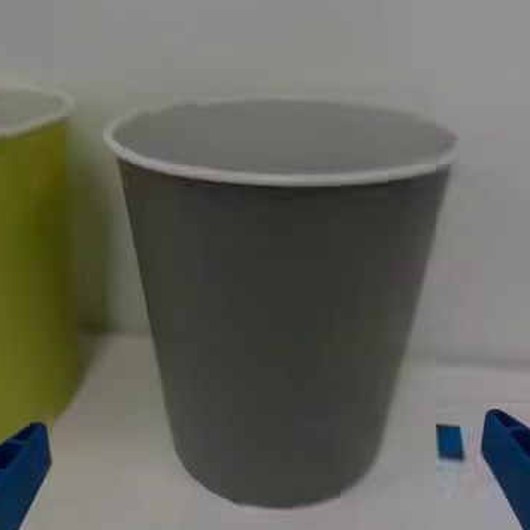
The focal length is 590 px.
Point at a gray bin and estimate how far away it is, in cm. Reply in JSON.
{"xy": [282, 284], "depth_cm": 29.4}
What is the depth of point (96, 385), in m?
0.495
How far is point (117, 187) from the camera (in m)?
0.492
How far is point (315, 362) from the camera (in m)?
0.324
